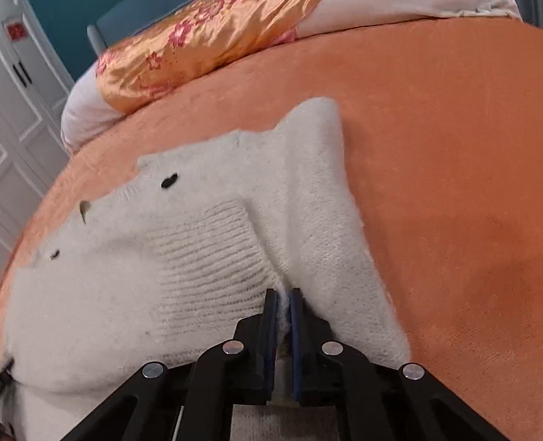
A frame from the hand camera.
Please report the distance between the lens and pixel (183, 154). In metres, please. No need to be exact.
It's 0.27 metres away.
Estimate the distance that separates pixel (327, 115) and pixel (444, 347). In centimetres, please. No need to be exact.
Straight line: 16 centimetres.
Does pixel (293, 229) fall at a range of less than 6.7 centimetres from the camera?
no
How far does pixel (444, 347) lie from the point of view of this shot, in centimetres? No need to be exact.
It's about 9 centimetres away.
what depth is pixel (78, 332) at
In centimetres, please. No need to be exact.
It's roughly 17 centimetres from the lens.
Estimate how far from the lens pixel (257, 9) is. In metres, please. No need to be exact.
About 0.48 metres.
